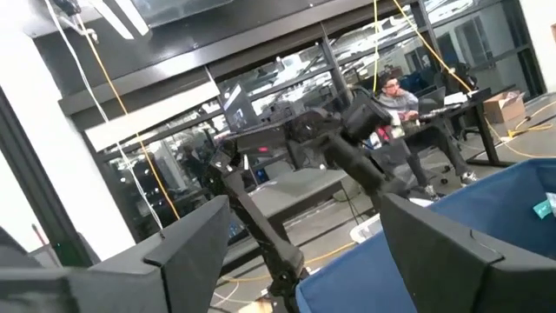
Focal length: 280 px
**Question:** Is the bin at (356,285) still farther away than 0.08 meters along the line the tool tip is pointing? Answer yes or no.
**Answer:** yes

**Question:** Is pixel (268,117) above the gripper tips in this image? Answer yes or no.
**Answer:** Yes.

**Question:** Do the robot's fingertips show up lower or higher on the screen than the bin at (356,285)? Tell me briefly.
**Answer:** In the photo, the robot's fingertips appear higher than the bin at (356,285).

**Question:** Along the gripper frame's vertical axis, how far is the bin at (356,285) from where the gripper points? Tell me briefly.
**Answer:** Move 0.220 meters down.

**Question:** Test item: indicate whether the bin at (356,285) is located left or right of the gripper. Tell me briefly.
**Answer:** Going by the photo, right.

